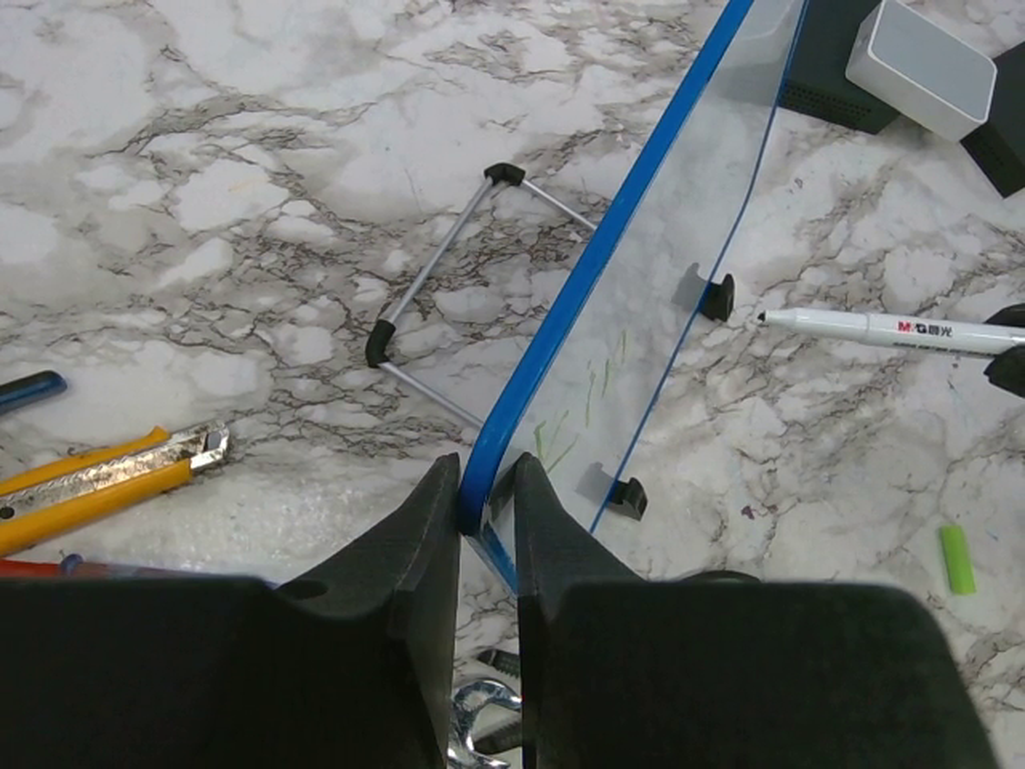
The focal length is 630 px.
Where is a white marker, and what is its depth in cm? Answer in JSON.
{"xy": [980, 340], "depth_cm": 18.1}
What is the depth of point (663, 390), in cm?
37.6
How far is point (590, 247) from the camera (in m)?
0.145
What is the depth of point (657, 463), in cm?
36.2
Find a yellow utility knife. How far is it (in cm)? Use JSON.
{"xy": [72, 492], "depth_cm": 27.6}
